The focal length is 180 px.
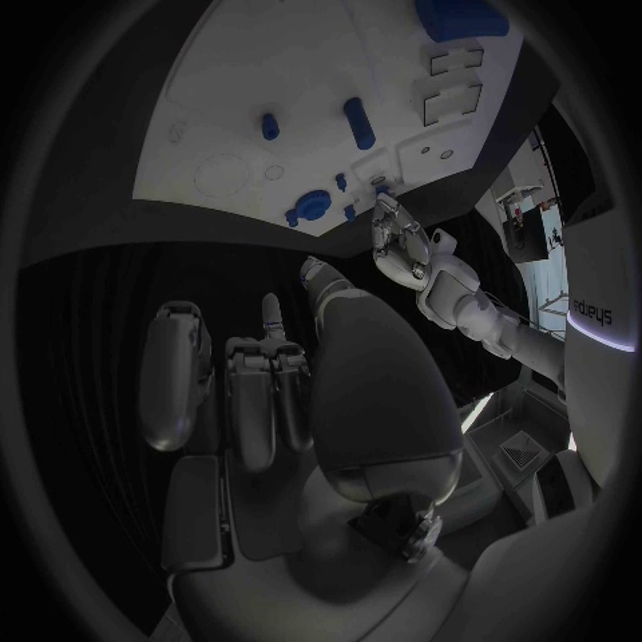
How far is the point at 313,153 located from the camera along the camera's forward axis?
0.519 feet

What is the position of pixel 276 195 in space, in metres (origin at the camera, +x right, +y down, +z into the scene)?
(-0.059, -0.146, 0.235)

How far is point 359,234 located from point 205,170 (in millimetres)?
492

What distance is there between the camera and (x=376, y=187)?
0.273 m

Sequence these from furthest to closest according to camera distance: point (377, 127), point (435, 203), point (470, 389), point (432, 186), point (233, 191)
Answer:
point (470, 389), point (435, 203), point (432, 186), point (233, 191), point (377, 127)

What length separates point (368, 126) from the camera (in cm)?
10.8

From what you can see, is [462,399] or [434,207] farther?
[462,399]

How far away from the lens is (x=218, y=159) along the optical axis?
13.6 cm

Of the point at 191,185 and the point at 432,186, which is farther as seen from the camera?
the point at 432,186

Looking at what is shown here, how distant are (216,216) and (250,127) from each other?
150mm

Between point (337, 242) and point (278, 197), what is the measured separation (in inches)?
14.39

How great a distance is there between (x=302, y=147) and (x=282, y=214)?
150mm

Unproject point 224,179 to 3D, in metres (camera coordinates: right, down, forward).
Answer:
(-0.107, -0.129, 0.165)

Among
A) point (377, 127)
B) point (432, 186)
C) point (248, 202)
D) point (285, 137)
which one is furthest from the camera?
point (432, 186)

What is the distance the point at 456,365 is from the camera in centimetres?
96.1

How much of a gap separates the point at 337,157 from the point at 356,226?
0.297m

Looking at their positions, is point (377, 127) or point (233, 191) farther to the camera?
point (233, 191)

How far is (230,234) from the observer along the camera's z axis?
0.295 metres

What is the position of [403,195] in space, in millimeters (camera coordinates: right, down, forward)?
(195, -225, 341)

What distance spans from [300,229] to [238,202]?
18.1 cm

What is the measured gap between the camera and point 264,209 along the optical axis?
256 millimetres

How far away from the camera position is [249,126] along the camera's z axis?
10.6 centimetres

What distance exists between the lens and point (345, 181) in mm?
233
